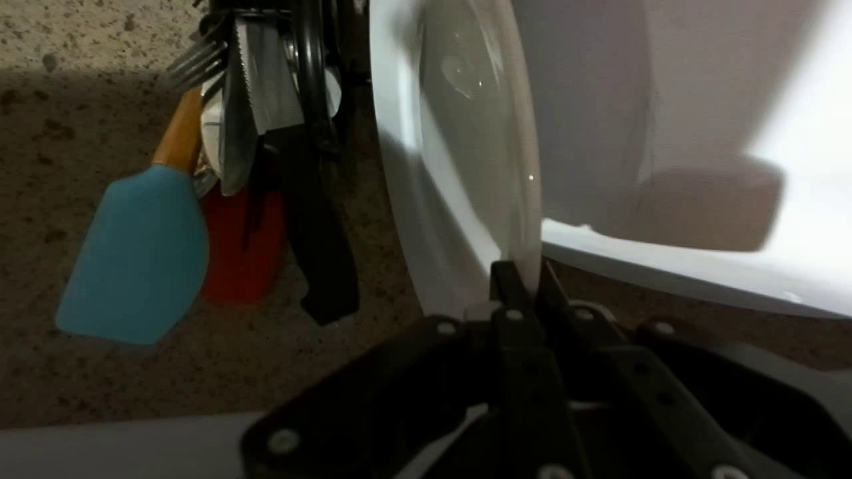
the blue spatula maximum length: 5.2 in
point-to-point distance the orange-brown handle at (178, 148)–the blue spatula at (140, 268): 2.9 in
